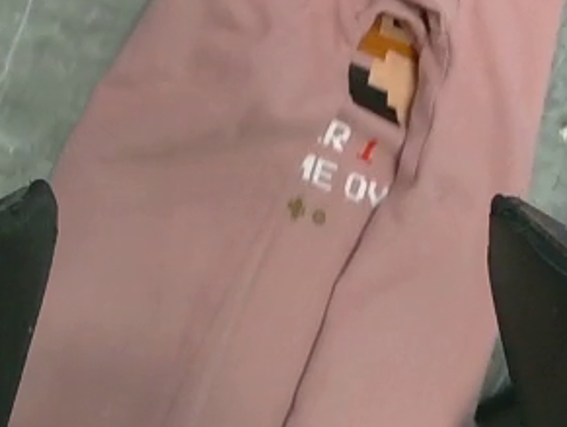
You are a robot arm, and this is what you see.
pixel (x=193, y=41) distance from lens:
340 millimeters
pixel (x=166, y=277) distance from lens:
338 millimeters
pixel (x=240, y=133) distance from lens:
352 millimeters
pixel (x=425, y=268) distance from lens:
402 millimeters
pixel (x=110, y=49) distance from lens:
323 millimeters
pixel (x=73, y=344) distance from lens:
320 millimeters
